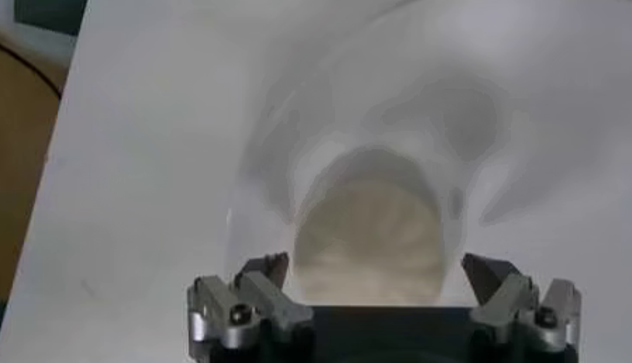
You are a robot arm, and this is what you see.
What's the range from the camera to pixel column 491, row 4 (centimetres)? It's 23.5 centimetres away.
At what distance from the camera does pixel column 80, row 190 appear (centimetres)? Somewhere near 27.8 centimetres.
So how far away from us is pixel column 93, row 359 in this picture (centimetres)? Looks like 28.1 centimetres.
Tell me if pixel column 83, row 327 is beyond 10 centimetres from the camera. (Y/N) Y.
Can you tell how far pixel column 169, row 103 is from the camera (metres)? 0.271 metres or so.
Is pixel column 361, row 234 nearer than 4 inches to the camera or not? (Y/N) N.
